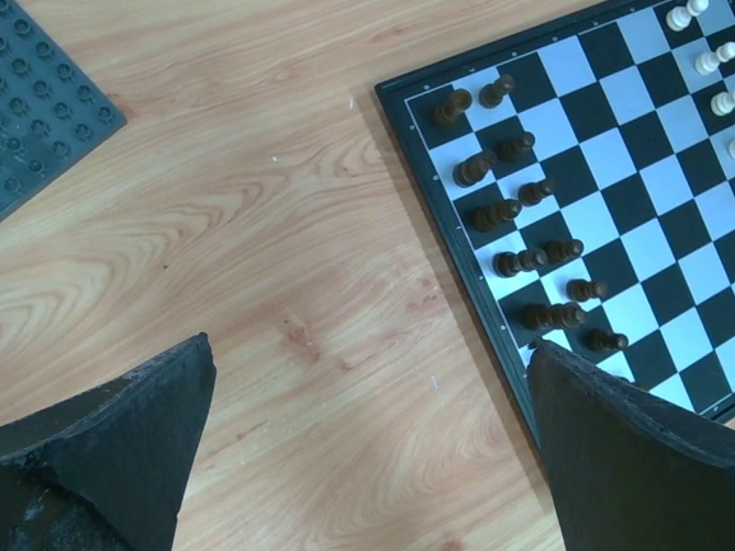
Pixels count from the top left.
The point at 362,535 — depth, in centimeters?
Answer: 35 centimeters.
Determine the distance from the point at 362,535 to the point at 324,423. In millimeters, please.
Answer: 76 millimeters.
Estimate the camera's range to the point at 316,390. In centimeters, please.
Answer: 35 centimeters.
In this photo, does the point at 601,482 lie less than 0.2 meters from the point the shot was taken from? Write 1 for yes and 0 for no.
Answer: 1
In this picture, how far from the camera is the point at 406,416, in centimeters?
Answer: 36 centimeters.
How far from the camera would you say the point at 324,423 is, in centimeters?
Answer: 35 centimeters.
